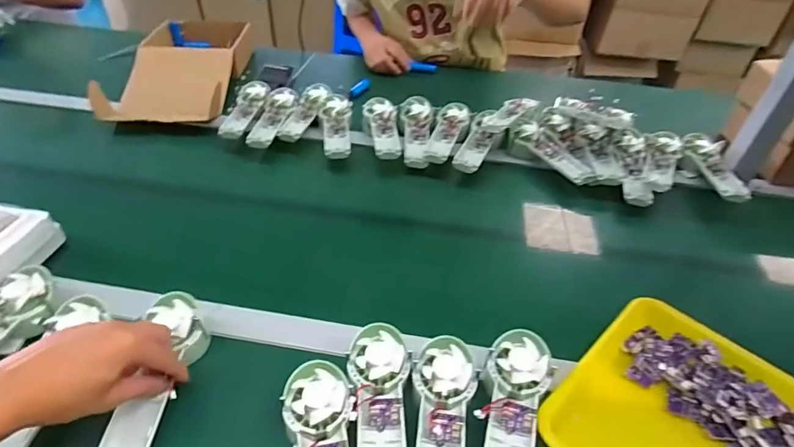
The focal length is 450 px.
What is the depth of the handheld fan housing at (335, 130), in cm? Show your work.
Opposite edges: (335, 93), (335, 159)
True size ≈ 11.9 cm
Size in pixels = 159 − 93 = 66 px
Distance = focal length × true size ÷ size in pixels = 450 × 11.9 ÷ 66 = 81.1 cm
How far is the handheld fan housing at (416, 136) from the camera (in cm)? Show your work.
Opposite edges: (416, 95), (416, 168)
True size ≈ 13.3 cm
Size in pixels = 168 − 95 = 73 px
Distance = focal length × true size ÷ size in pixels = 450 × 13.3 ÷ 73 = 82.0 cm
